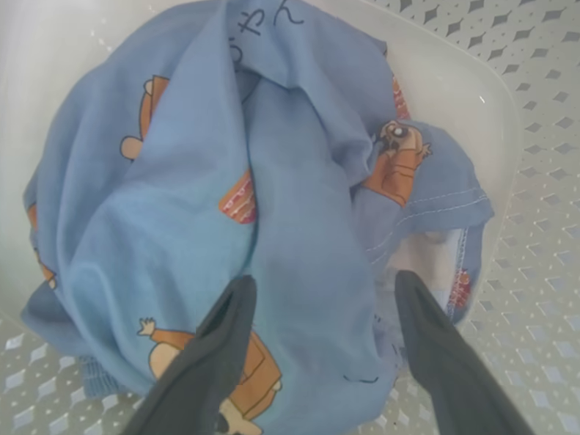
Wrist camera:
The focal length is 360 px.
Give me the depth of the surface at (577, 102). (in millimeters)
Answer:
Somewhere near 130 millimeters.
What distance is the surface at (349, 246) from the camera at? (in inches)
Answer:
4.5 inches, roughly.
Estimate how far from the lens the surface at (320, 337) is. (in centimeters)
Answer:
Looks like 11.7 centimeters.
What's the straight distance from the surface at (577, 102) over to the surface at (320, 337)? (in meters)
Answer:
About 0.138 meters, straight-line.
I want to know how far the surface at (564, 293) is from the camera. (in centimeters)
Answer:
Around 13.8 centimeters.
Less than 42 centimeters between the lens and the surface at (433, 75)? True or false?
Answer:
true
